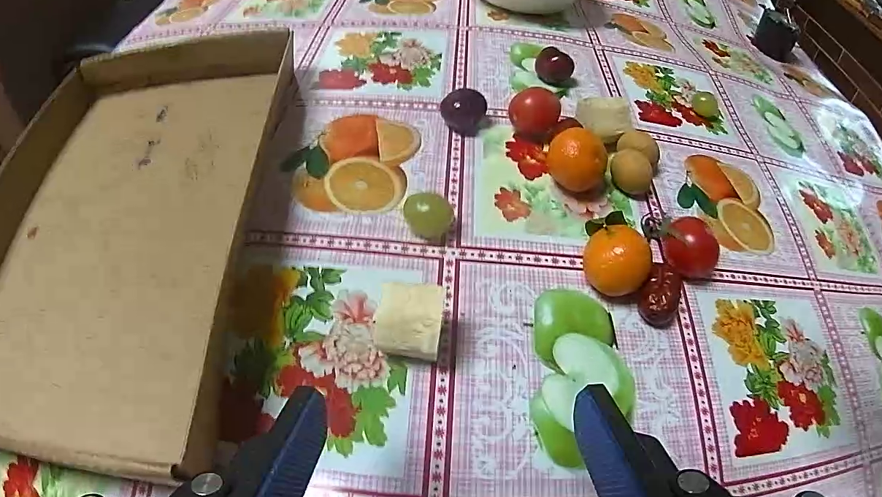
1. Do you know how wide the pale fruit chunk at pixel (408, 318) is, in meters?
0.026
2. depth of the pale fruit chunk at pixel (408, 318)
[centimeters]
17.0
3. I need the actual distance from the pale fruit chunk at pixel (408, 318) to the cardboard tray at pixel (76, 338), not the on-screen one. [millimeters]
175
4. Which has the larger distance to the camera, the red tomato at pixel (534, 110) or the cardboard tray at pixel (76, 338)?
red tomato
